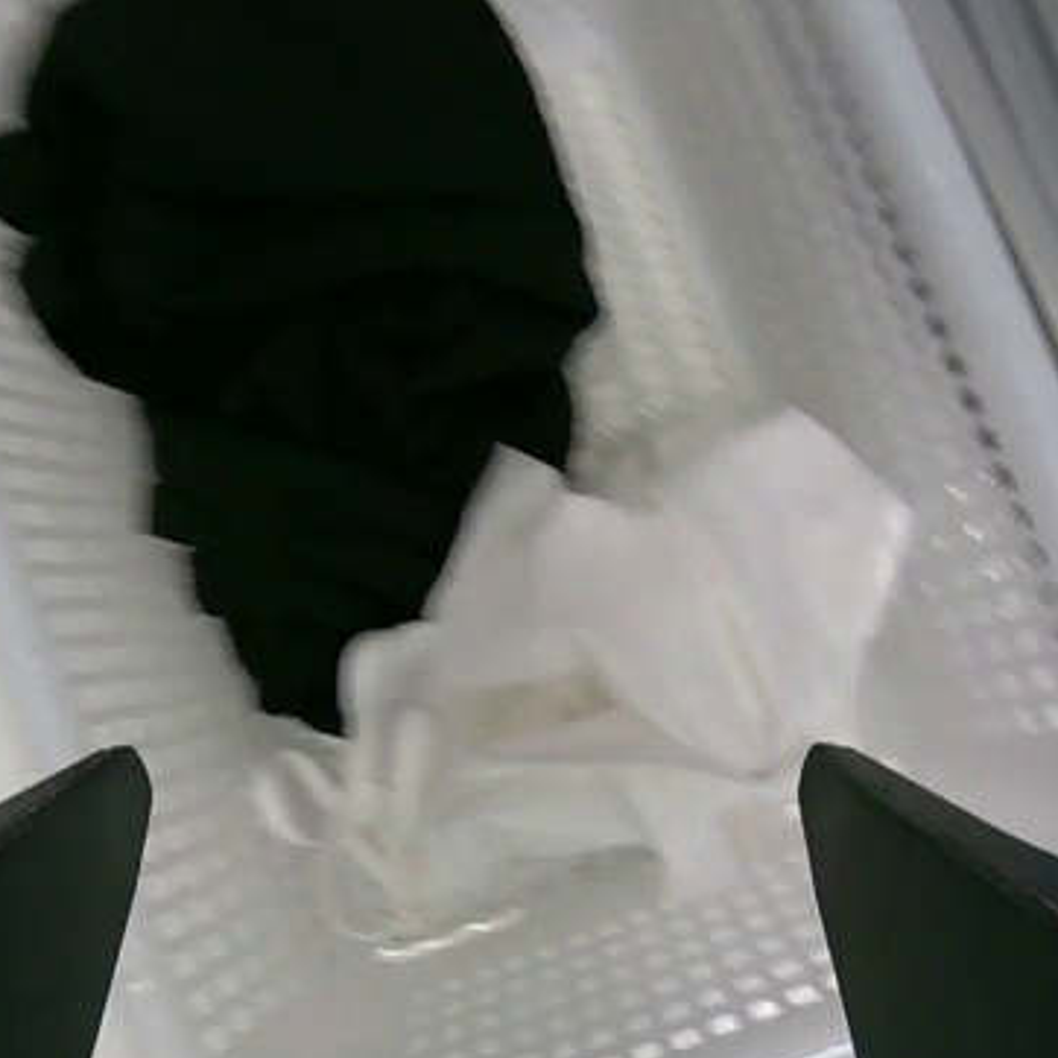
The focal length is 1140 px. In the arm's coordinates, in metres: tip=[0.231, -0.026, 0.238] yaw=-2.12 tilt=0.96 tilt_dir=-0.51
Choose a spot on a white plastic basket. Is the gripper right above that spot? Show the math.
White plastic basket: at (799, 249)
Spot straight below the gripper: (509, 756)
Gap right in the picture ≈ 0.084 m
Gap up in the picture ≈ 0.148 m
Picture right, in the arm's axes = (cos(yaw), sin(yaw)) = (cos(-2.12), sin(-2.12)) = (-0.522, -0.853)
Picture up, in the arm's axes = (-sin(yaw), cos(yaw)) = (0.853, -0.522)
Move = gap right * picture right + gap up * picture up = 0.084 * (-0.522, -0.853) + 0.148 * (0.853, -0.522) = (0.082, -0.149) m
New position = tip + move = (0.231, -0.026) + (0.082, -0.149) = (0.313, -0.175) m
Distance to move = sqrt(0.082^2 + (-0.149)^2) = 0.170 m
Lined up (within 0.02 m)? 0.170 >= 0.02, so no
